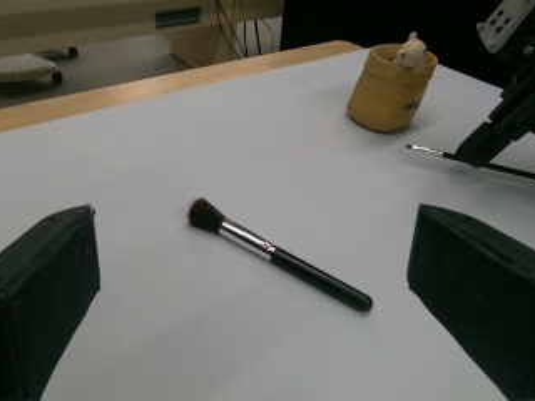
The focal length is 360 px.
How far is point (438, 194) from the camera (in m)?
0.34
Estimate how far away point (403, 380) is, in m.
0.21
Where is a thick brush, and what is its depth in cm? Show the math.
Location: (275, 253)
Edge pixels: (191, 208), (367, 311)
Size in the image = √((367 − 191)² + (311 − 208)²) = 204 px
True size ≈ 14.5 cm
Depth = focal length × true size / size in the image = 360 × 14.5 / 204 = 25.6 cm
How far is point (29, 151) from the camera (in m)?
0.36
